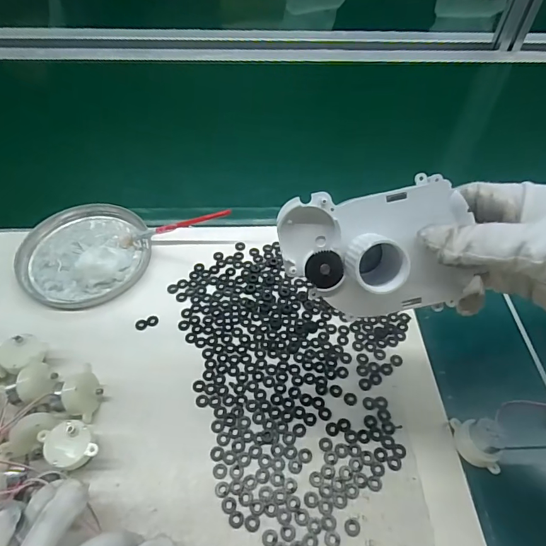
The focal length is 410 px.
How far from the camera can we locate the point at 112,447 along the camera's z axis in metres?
0.317

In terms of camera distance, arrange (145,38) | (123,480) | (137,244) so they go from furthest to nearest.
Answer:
(145,38) > (137,244) > (123,480)

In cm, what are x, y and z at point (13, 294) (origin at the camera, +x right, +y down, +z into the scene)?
(-25.0, 2.0, 39.7)

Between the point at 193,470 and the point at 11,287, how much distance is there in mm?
253

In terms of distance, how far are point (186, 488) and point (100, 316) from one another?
0.179 m

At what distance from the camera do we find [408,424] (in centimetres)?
33.2

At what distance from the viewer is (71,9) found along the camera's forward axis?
1405 millimetres

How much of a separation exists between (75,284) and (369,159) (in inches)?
29.87

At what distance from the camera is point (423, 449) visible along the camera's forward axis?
320mm

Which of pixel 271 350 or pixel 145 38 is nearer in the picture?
pixel 271 350

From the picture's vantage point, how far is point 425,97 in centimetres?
88.2

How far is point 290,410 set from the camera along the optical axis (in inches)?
13.27

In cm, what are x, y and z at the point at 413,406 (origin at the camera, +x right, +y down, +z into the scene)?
(11.6, 11.0, 34.1)

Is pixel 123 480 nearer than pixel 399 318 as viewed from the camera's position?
Yes

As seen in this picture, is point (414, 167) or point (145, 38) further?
point (414, 167)

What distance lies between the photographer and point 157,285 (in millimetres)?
411

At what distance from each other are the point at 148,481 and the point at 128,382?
8.3 cm

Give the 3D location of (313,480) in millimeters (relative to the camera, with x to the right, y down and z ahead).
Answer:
(30, 153, 305)

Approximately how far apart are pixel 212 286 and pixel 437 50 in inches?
27.49

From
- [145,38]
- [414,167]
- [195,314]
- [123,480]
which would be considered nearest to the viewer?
[123,480]

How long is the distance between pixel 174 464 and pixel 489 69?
86.2 cm

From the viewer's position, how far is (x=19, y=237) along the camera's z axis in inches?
16.95

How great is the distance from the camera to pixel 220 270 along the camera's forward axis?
1.391 ft
